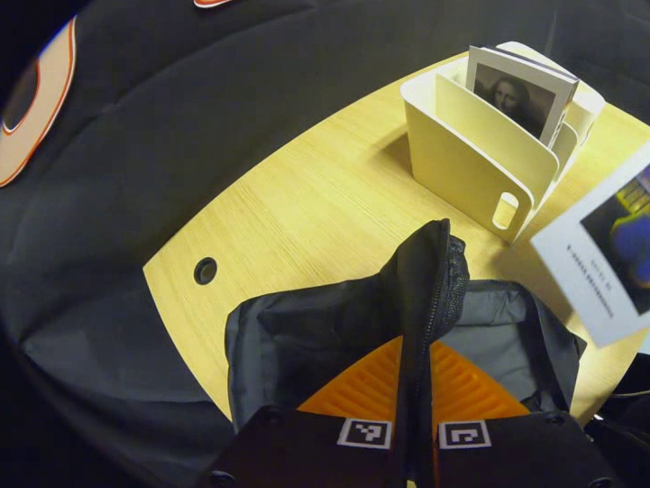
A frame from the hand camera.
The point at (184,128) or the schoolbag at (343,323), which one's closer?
The schoolbag at (343,323).
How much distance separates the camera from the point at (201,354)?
17.3in.
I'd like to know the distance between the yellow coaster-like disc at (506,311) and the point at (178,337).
Not visible.
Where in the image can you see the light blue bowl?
No light blue bowl in this image.
